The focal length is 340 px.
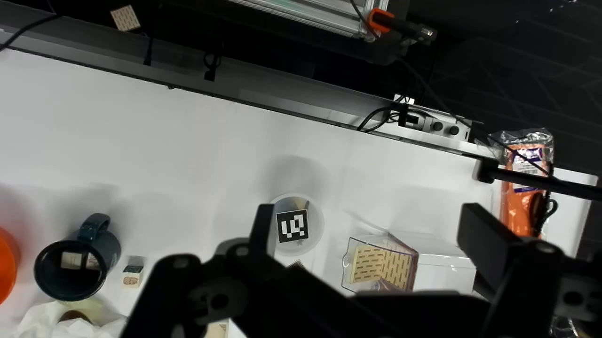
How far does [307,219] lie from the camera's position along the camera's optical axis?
0.63 meters

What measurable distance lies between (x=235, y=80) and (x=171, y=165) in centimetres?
23.0

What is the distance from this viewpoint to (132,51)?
2.200ft

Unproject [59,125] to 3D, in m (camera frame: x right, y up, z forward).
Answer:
(-0.418, 0.079, 0.593)

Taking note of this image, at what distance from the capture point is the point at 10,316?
2.044 ft

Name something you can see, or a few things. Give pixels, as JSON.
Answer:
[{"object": "clear-fronted white box", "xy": [445, 265]}, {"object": "round clear tub", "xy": [310, 243]}]

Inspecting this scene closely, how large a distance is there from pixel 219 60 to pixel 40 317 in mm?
583

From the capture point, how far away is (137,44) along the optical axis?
671mm

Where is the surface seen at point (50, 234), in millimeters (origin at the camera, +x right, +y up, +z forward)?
(-451, -113, 616)

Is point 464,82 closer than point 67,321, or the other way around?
point 67,321

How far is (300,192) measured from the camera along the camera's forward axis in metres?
0.69

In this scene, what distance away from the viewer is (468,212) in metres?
0.15

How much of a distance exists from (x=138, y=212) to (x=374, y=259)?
1.540 feet

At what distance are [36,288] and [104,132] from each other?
31.2cm

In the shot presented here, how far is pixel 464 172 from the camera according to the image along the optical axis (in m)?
0.77

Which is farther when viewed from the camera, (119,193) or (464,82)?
(464,82)

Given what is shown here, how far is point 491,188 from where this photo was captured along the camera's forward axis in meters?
0.79
